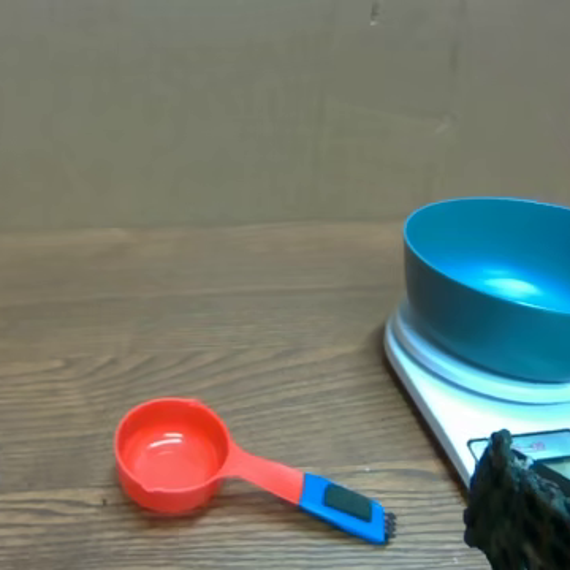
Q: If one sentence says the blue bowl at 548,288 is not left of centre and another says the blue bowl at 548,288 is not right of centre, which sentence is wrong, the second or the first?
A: The second
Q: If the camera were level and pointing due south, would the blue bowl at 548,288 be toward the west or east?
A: West
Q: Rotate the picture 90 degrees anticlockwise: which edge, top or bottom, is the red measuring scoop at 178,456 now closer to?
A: Bottom
